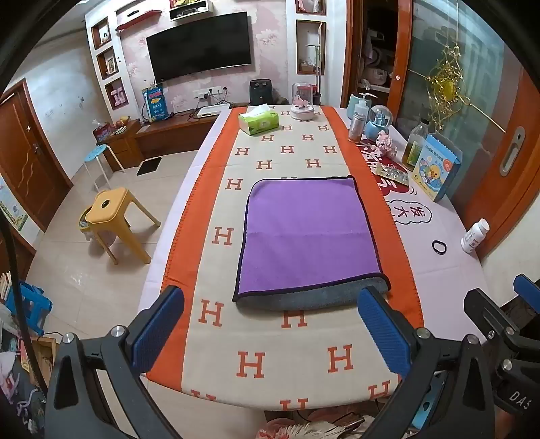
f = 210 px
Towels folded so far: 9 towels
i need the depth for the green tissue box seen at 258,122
Roughly 71.6 cm.
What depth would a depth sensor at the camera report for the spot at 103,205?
Roughly 101.6 cm.
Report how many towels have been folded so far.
9 towels
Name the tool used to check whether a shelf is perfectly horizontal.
A spirit level
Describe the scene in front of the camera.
A long dining table with an orange and cream runner fills the middle of a tiled room, with a purple cloth laid on it and various bottles, boxes and small items around its edges. Behind it, a television hangs on the wall above a low wooden cabinet, and a stool stands on the floor to the left. Black robot arms or grippers reach in from the bottom corners.
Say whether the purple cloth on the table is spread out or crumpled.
Spread out flat
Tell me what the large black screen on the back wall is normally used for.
Watching programmes and videos
